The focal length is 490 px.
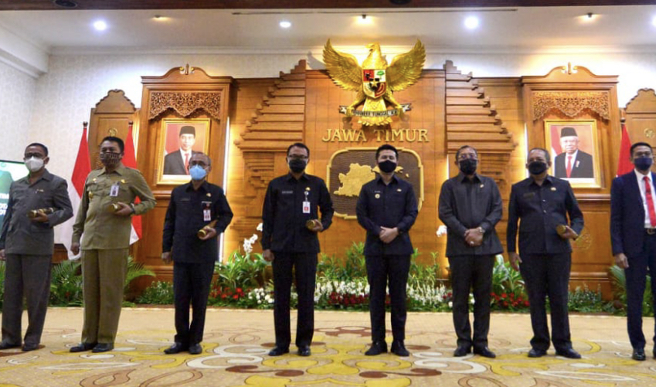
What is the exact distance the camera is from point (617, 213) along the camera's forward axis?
330 centimetres

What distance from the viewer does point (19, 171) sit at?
7.19m

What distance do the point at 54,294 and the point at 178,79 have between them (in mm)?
3800

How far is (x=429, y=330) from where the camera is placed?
457cm

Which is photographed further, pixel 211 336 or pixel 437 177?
pixel 437 177

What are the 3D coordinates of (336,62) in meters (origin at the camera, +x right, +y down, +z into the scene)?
(0.14, -2.13, 8.03)

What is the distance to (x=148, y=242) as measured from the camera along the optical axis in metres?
7.78

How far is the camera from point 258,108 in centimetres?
806

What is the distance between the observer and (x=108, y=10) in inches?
274

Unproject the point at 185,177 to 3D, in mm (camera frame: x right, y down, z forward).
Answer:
(-2303, -262, 8044)

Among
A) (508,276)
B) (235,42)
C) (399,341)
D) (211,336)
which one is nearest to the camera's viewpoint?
(399,341)

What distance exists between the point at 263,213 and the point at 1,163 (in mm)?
5563

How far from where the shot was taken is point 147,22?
24.9 feet

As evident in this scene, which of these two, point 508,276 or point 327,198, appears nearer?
point 327,198

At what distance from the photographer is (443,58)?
8234 mm

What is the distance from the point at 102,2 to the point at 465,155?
498cm

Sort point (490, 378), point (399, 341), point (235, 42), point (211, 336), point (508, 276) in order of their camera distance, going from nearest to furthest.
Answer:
point (490, 378) < point (399, 341) < point (211, 336) < point (508, 276) < point (235, 42)

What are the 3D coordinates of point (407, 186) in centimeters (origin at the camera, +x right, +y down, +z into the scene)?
(57, -5, 351)

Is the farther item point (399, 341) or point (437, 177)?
point (437, 177)

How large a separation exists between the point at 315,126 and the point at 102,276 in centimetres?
512

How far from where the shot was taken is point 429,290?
22.2 feet

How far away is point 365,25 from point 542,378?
622cm

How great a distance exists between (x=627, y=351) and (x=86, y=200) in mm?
3995
